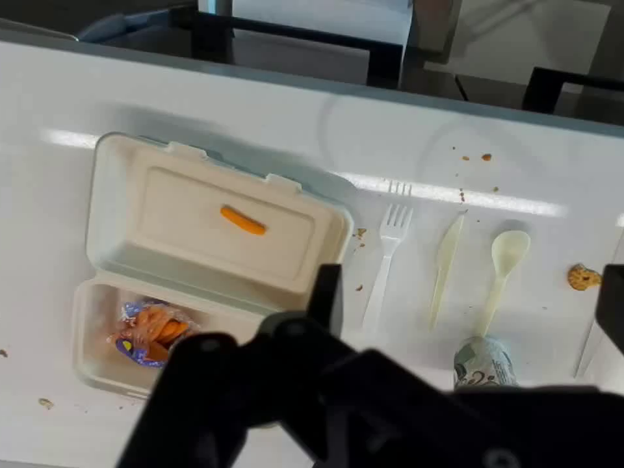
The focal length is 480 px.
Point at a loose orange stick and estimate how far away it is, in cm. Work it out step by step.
Pixel: (243, 221)
Edge pixels: (220, 209), (264, 233)
Span in pixels = √((264 - 220)² + (233 - 209)²) = 50 px
Actual span ≈ 4.7 cm
Depth = focal length × actual span / span in pixels = 480 × 4.7 / 50 = 45.1 cm
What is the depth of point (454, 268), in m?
0.490
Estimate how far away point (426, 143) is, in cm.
42.3
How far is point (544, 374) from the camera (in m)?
0.563
